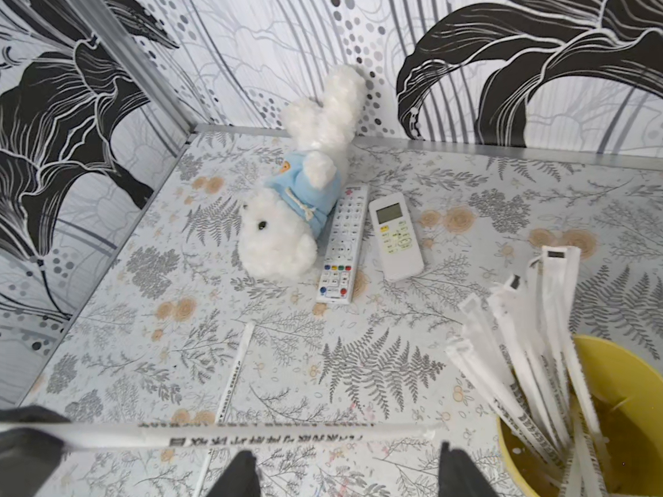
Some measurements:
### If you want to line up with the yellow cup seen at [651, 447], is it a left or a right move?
Right.

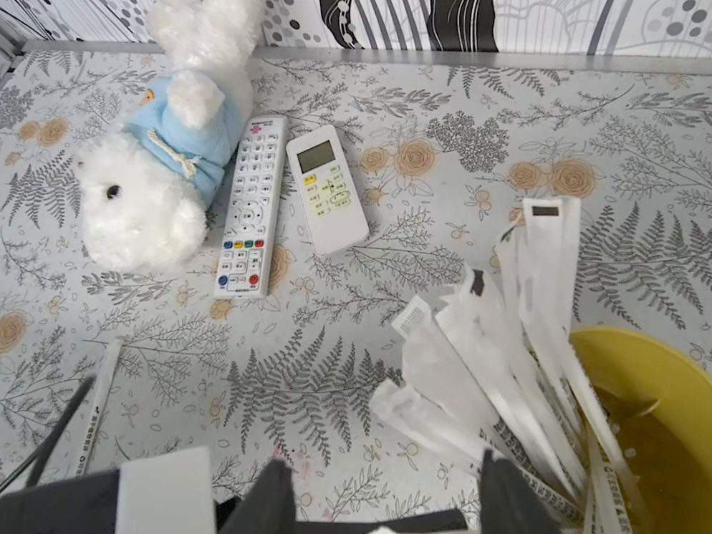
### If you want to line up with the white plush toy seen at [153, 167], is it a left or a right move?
Left.

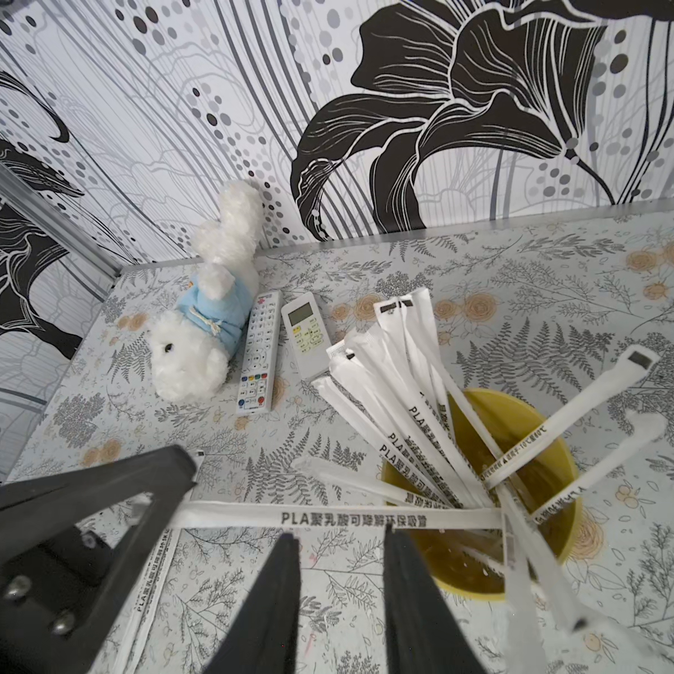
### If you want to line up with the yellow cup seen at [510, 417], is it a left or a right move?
Right.

